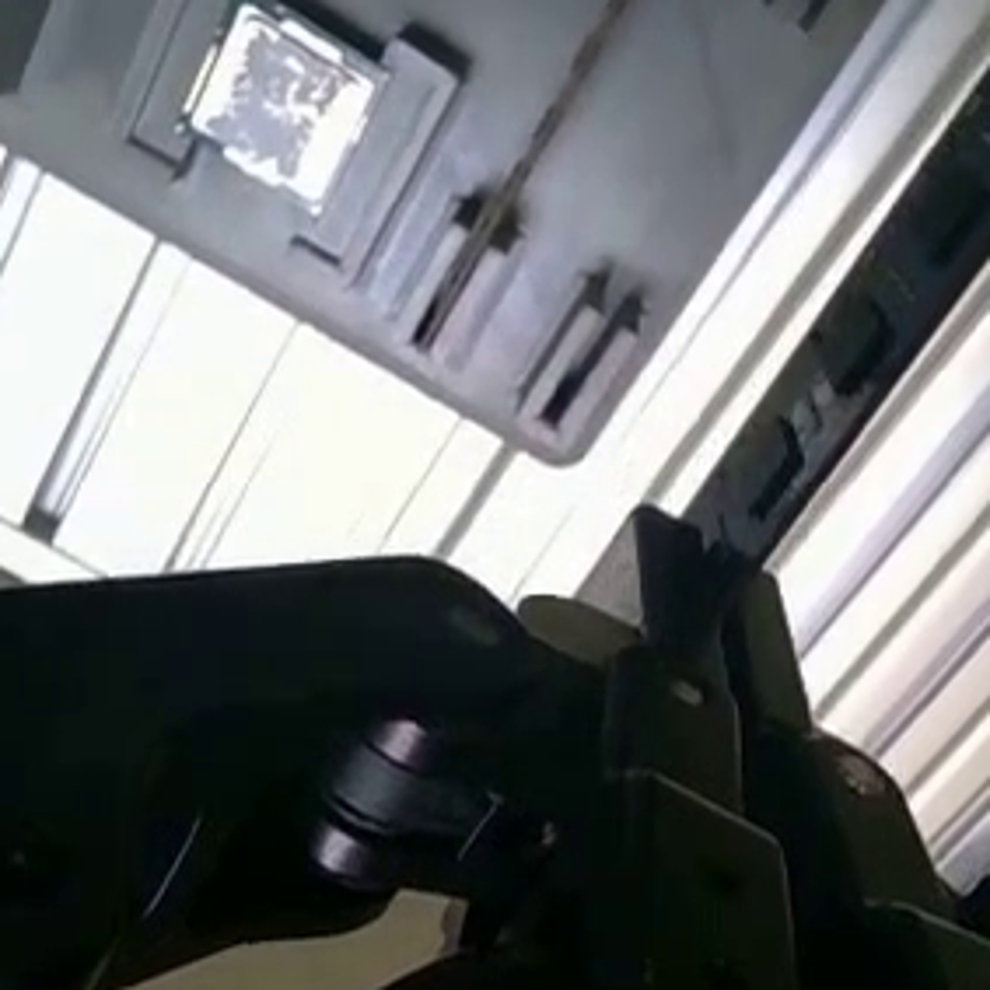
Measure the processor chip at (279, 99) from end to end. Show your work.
Physical size ≈ 3.6 cm
Endpoints: (210, 60), (357, 143)
Apparent size = √((357 − 210)² + (143 − 60)²) = 169 px
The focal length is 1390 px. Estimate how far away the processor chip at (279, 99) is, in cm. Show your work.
Depth = focal length × physical size ÷ apparent size = 1390 × 3.6 ÷ 169 = 29.6 cm
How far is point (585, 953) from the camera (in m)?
0.084
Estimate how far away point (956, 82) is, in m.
0.324
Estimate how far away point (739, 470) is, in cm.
15.2
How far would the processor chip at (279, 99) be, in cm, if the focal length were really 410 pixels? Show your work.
Depth = focal length × physical size ÷ apparent size = 410 × 3.6 ÷ 169 = 8.7 cm
